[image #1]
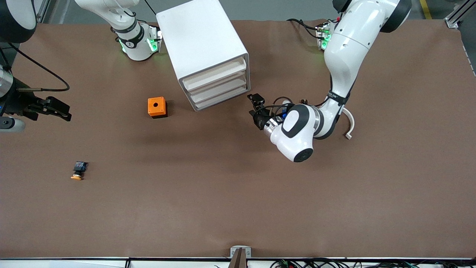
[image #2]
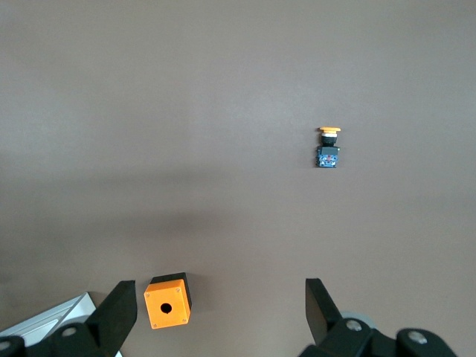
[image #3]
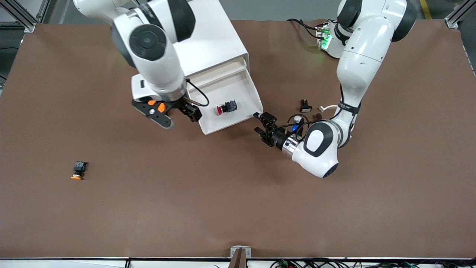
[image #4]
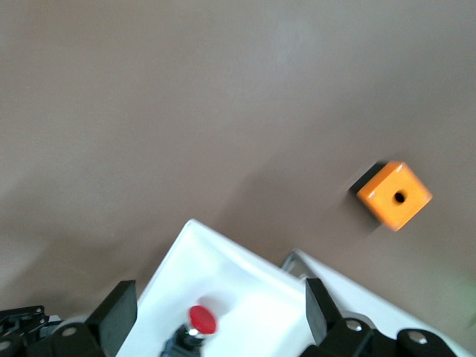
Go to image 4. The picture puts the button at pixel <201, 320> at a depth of 32 centimetres.
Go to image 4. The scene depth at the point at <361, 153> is 49 centimetres.
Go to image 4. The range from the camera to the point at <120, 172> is 46 centimetres.
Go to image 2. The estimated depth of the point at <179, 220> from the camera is 59 centimetres.
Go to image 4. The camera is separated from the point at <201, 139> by 46 centimetres.
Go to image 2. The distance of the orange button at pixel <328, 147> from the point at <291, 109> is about 10 centimetres.
